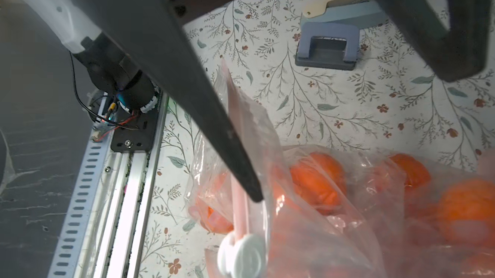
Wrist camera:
Query: Project the centers of the orange located at (480, 209) and the grey hole punch onto the image's horizontal axis. Which end of the resulting interval, left or right, comes from the grey hole punch?
(1) left
(2) right
Result: (1)
Query: In a depth visualization where nearer surfaces are drawn brighter, which would appear brighter, the grey hole punch or the orange located at (480, 209)?
(1) the grey hole punch
(2) the orange
Result: (2)
Query: In the OpenGL convention, where the camera looks down the negative z axis, which object has a z value nearer to zero, the grey hole punch or the orange located at (480, 209)?
(1) the grey hole punch
(2) the orange
Result: (2)
Query: If someone at the camera is told to take the leftmost of the two, which do they pick, the grey hole punch or the orange located at (480, 209)?
(1) the grey hole punch
(2) the orange
Result: (1)
